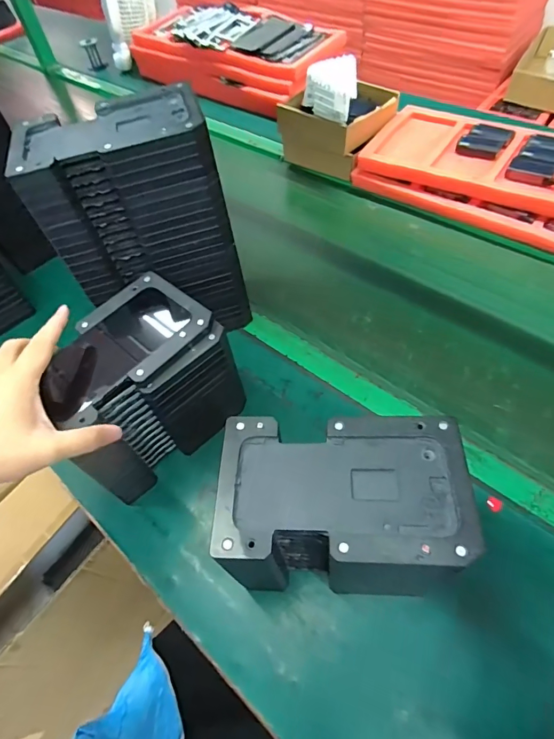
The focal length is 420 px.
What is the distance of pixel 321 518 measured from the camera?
307 millimetres

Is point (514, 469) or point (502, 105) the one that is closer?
point (514, 469)

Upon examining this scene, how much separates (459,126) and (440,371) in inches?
20.21

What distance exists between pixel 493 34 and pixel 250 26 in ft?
3.353

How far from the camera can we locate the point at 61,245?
443 millimetres

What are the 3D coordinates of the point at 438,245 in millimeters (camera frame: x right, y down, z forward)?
(262, -201, 677)

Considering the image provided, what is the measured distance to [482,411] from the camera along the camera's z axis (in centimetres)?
51.1

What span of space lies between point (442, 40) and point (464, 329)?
64.38 inches

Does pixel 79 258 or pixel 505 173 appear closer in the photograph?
pixel 79 258

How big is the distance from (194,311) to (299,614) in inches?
12.50

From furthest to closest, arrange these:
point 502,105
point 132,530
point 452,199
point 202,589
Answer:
point 502,105 > point 452,199 > point 132,530 > point 202,589

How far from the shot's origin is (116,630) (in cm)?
65.2

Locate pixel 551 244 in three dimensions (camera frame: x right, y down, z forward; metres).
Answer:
(0.415, -0.189, 0.630)

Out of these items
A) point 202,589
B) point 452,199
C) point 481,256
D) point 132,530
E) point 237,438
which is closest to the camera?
point 237,438

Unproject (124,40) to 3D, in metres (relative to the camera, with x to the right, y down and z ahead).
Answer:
(-0.451, -0.970, 1.229)

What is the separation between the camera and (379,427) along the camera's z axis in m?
0.339

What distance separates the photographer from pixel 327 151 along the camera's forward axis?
77.3 cm

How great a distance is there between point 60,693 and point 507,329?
838 millimetres

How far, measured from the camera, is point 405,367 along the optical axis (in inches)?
22.27

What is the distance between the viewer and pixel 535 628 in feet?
1.272

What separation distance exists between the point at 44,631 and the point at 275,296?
586 millimetres

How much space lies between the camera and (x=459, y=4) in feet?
4.907
